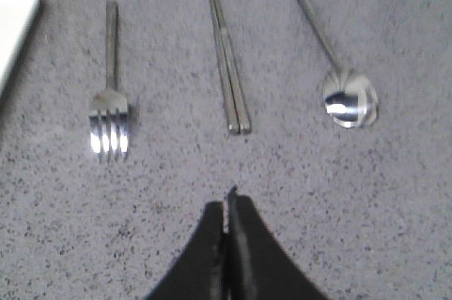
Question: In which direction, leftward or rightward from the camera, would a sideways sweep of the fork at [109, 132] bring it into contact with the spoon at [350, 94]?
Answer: rightward

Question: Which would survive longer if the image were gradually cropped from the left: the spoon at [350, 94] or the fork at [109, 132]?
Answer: the spoon

